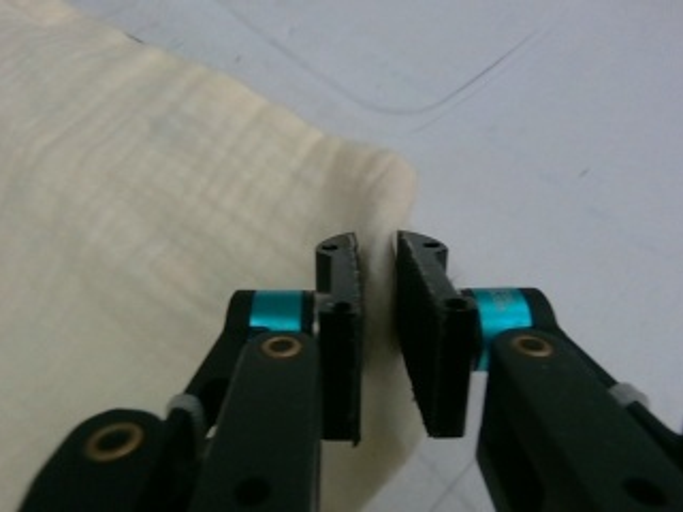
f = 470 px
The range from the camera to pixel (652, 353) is 6 in.
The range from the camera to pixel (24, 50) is 8 in.
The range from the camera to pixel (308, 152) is 6 in.
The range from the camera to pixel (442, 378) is 3 in.
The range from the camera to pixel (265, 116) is 7 in.
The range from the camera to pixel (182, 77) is 7 in.
